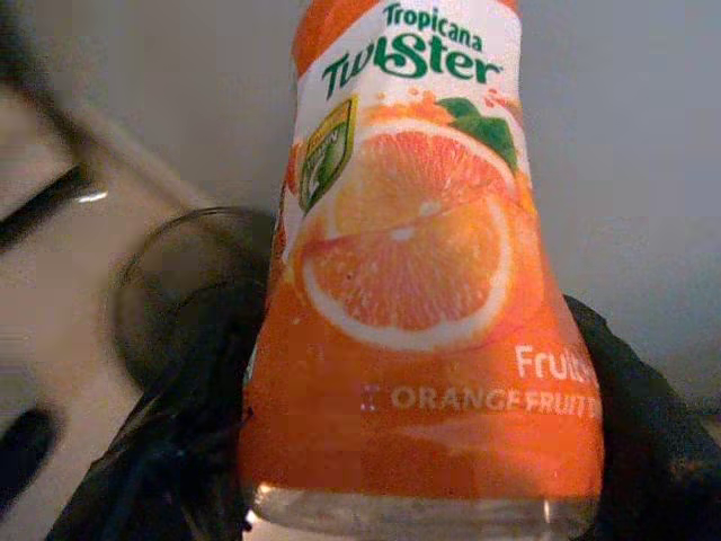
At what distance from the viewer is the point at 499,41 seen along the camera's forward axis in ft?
0.278

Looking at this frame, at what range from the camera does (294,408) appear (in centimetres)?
5.9

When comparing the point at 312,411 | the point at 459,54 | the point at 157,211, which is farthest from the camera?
the point at 157,211

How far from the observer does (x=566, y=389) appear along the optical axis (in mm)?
61

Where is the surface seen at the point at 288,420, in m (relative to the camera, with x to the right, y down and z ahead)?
(-0.009, 0.020, 0.059)

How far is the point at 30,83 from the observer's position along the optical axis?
2.602ft

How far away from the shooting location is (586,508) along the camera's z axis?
0.060 meters

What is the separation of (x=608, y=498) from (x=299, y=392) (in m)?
0.044

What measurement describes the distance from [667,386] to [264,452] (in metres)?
0.057

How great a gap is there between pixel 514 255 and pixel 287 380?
36mm

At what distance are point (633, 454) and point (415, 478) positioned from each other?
0.098ft

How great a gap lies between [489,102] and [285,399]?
0.058 meters

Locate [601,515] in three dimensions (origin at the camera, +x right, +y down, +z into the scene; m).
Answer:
(0.033, 0.034, 0.062)

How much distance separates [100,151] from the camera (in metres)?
0.801

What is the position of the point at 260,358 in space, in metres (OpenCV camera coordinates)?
(-0.014, 0.013, 0.065)

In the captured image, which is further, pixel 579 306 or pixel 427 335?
pixel 579 306

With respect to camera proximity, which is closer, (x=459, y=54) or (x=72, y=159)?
(x=459, y=54)

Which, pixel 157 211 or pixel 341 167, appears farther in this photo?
pixel 157 211

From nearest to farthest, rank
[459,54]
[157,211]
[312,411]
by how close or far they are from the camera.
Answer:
[312,411] → [459,54] → [157,211]

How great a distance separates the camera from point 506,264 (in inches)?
2.51

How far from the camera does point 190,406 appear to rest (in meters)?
0.060

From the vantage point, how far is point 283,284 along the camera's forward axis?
0.068 meters

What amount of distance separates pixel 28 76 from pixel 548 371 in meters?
0.988
